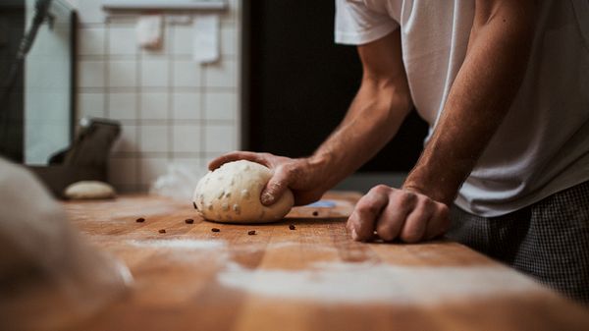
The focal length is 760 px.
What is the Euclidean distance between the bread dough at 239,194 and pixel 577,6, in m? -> 0.599 metres
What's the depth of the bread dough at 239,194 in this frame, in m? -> 1.164 metres
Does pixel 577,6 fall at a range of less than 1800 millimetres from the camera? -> Yes
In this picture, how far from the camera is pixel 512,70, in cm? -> 102.0 centimetres
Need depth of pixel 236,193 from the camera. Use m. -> 1.165 metres
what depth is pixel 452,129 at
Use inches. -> 40.1 inches
